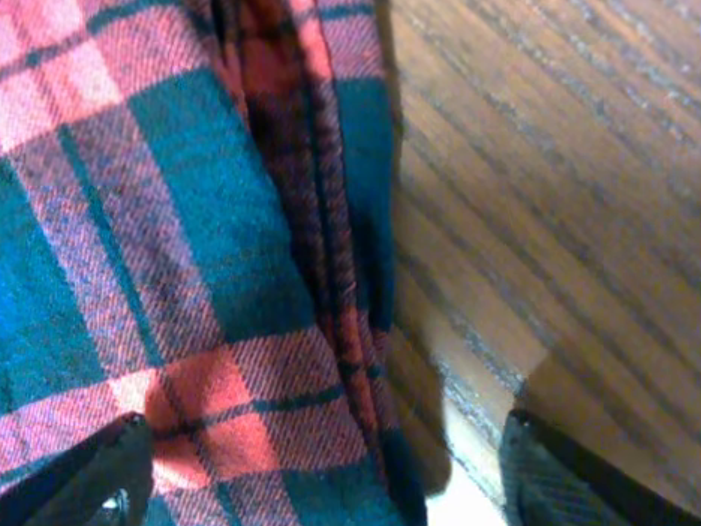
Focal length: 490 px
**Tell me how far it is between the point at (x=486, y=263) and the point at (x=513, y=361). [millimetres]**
20 millimetres

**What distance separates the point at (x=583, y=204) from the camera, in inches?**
3.7 inches

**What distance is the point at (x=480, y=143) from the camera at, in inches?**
3.8 inches

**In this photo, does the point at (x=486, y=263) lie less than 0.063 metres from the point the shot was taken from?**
no

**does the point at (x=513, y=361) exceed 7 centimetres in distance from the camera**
yes

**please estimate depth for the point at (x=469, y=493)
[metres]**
0.104 metres

